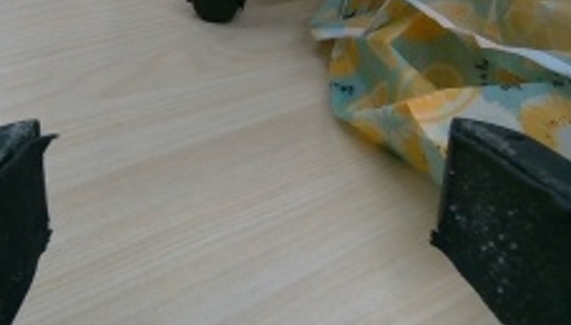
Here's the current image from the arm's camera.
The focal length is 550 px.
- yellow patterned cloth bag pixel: (549, 23)
